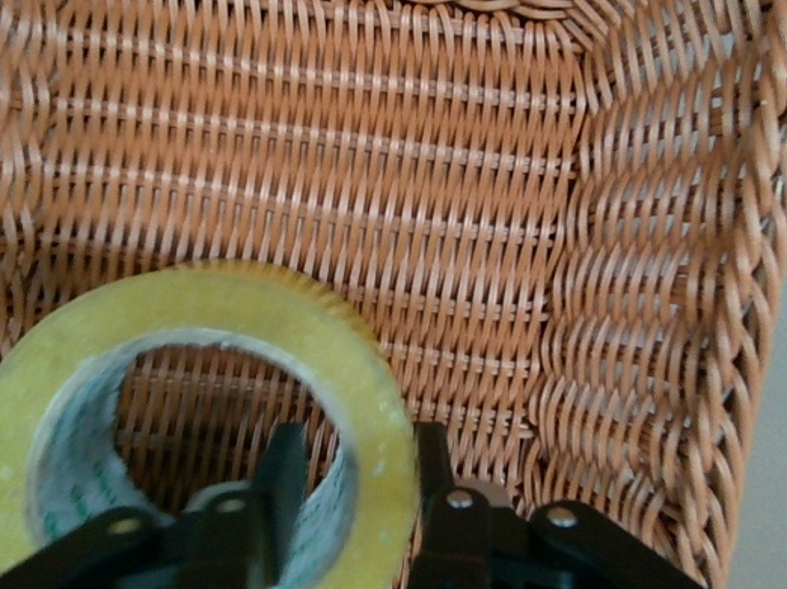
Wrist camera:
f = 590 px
In the end effector's frame, what displacement reaches the tape located at (62,363) in millimetres?
=> 73 to the left, 31 up, 14 back
